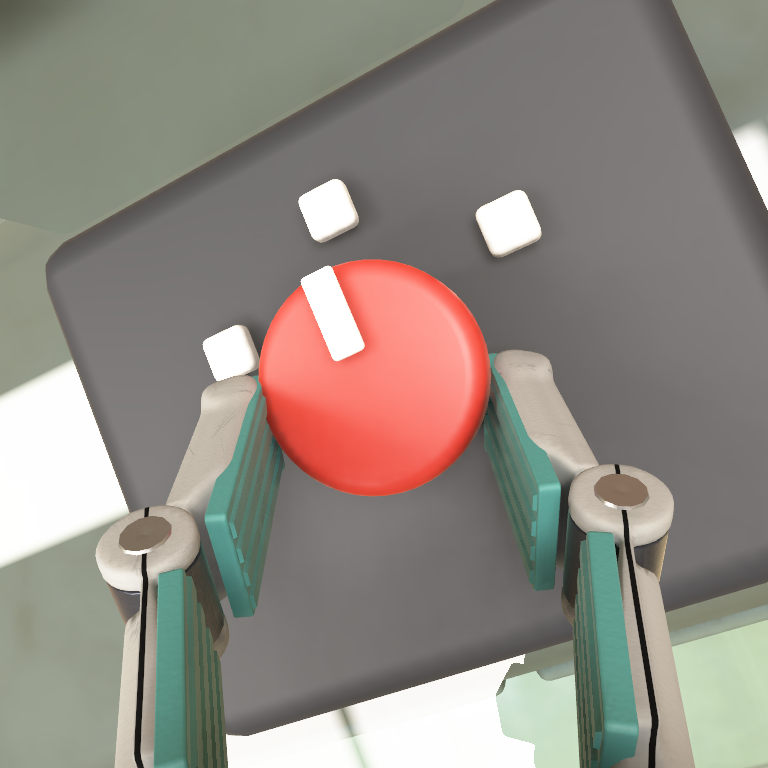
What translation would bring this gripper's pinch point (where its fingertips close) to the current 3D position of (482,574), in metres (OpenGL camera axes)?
(0.024, -0.032, -0.021)

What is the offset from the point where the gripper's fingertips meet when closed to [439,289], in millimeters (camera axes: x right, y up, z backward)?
(11, 31, 8)

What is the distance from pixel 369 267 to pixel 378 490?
0.044 m

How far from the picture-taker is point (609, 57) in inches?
5.75

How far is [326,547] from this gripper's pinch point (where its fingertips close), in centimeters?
4.4

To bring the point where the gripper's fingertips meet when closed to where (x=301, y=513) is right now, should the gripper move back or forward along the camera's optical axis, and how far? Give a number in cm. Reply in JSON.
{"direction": "forward", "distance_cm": 3.2}

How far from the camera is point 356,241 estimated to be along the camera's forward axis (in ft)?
0.531

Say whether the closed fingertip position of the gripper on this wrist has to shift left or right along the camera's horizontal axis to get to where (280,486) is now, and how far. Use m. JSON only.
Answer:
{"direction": "left", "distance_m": 0.026}

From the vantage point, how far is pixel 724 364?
142 mm

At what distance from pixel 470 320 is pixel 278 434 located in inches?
1.78

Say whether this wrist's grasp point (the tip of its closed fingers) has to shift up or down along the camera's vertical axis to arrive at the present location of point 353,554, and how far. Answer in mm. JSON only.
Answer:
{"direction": "down", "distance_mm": 29}

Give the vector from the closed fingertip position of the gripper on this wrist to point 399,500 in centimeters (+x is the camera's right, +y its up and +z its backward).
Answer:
(0.4, -1.5, -2.5)

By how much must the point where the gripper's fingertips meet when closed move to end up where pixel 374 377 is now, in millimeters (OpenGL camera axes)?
(-1, 14, 5)

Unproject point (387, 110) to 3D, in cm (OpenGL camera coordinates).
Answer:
(0.1, 6.5, -15.9)

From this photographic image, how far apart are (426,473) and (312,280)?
0.143 ft

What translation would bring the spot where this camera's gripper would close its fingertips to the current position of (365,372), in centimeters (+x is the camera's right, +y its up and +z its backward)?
(-0.3, 1.5, 0.5)

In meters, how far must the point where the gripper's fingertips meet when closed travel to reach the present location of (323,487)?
0.036

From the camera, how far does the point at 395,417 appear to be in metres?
0.130

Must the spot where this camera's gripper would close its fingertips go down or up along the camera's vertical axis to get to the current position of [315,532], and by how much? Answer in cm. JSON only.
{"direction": "down", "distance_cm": 2.4}

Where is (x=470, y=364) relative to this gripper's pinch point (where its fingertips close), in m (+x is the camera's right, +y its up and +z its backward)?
(0.017, 0.017, 0.010)
